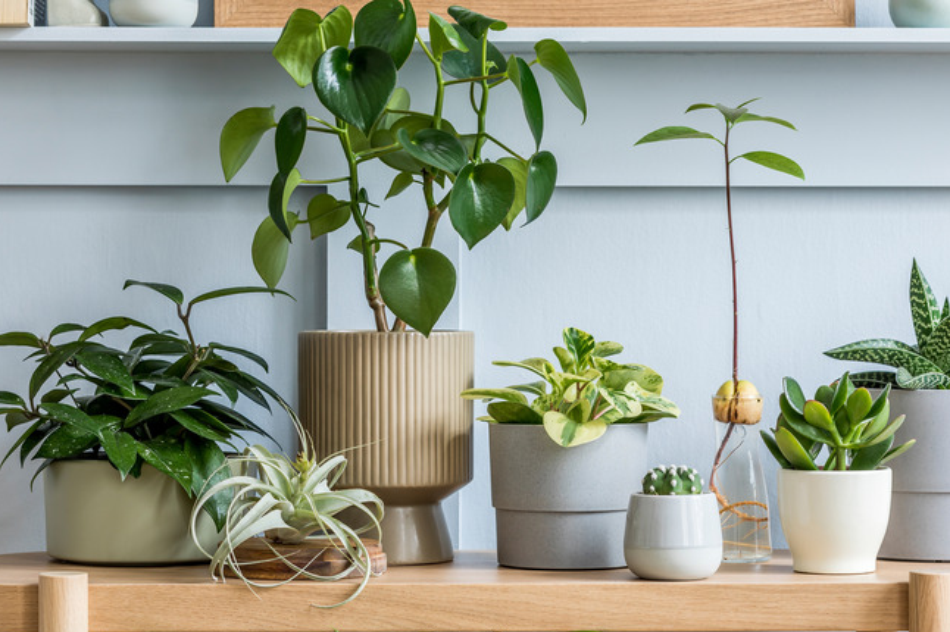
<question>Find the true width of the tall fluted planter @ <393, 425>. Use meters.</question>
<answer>0.14 metres</answer>
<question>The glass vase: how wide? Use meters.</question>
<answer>0.04 metres</answer>
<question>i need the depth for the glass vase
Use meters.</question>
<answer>1.37 metres</answer>
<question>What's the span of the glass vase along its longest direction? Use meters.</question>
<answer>0.12 metres</answer>
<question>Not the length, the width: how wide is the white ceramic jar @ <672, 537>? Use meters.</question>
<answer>0.07 metres</answer>
